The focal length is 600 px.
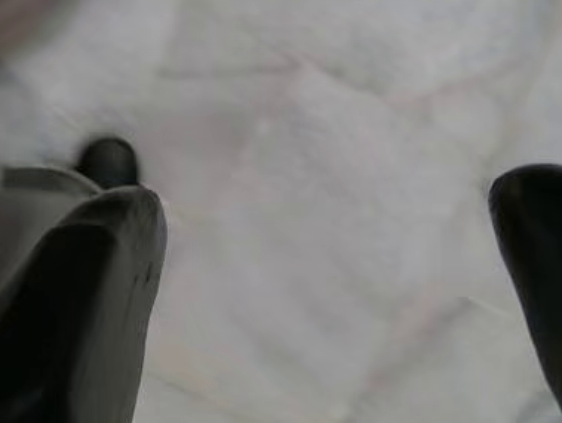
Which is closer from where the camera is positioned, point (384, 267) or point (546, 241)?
point (546, 241)

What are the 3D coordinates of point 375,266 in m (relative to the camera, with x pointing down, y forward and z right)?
(0.058, 0.674, 0.101)

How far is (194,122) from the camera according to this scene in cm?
60.2

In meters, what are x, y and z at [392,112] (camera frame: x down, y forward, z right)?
(-0.106, 0.638, 0.115)

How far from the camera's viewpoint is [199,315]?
0.645 meters

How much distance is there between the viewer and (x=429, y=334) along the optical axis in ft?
2.314

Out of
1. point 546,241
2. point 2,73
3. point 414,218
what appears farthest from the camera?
point 414,218

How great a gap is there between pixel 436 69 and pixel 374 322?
0.283 metres

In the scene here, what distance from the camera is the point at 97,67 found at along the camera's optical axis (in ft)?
1.873

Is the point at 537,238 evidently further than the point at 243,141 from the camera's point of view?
No

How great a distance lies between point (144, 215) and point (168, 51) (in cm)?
52.5

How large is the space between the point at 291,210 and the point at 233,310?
0.125m

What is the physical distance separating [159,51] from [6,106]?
0.159 meters

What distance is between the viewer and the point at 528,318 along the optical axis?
0.098 metres

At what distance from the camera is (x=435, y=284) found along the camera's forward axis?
2.275ft

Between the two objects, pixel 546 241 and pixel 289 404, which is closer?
pixel 546 241

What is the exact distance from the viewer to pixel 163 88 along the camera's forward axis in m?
0.588

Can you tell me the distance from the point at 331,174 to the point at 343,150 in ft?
0.091

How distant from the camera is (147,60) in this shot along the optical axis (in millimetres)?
580

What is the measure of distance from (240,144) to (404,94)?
0.179 m

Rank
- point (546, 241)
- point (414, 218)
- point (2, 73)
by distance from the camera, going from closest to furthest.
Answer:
point (546, 241) → point (2, 73) → point (414, 218)

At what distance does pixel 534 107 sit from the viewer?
0.669 meters

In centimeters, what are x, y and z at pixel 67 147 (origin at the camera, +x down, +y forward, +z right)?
(-6.4, 58.2, -21.4)
